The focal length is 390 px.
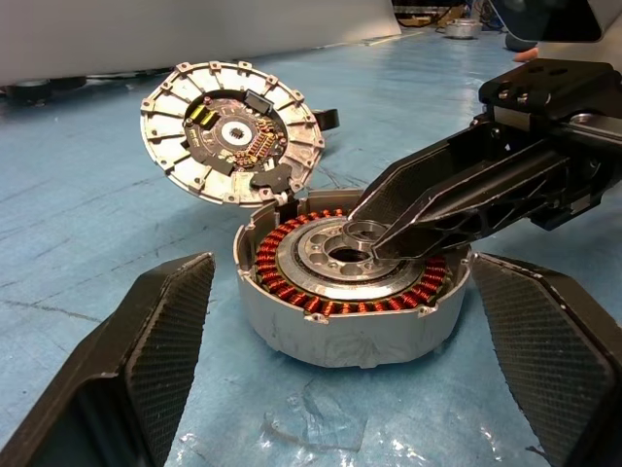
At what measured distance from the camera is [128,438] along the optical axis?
6.2 centimetres

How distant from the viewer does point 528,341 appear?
2.97 inches

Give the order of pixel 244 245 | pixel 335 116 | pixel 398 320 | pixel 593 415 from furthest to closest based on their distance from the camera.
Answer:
pixel 335 116, pixel 244 245, pixel 398 320, pixel 593 415

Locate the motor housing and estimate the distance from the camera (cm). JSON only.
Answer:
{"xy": [350, 282], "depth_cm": 14.0}

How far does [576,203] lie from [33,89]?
59.3cm

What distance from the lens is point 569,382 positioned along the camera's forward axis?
0.210ft

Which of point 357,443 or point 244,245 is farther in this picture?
point 244,245

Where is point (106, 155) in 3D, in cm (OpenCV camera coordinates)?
(-17.4, -6.9, 32.4)

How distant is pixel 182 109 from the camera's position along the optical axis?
0.18 m

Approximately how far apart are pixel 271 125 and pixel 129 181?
0.445 feet

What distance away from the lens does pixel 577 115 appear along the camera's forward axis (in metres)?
0.13

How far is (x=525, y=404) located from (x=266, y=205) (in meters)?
0.13

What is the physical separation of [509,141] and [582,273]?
0.276ft

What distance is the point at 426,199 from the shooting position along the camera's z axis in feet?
0.45

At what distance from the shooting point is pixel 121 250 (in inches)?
8.10

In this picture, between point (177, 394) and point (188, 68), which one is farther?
point (188, 68)

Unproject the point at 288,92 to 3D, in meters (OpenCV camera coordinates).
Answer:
(-0.013, -0.080, 0.212)

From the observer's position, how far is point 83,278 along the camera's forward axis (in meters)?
0.19
